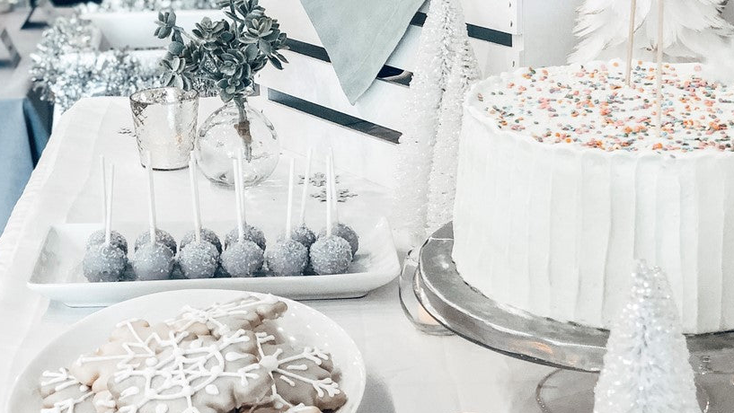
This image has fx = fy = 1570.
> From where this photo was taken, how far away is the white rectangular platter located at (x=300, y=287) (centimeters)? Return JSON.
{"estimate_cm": 146.9}
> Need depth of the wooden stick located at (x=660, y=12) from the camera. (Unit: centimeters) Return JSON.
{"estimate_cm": 129.8}
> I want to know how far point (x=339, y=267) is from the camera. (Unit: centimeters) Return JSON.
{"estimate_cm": 148.9}
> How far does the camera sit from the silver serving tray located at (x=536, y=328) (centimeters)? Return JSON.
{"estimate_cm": 126.7}
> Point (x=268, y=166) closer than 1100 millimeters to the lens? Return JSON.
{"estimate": false}
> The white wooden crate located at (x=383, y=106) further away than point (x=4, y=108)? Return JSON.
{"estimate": false}
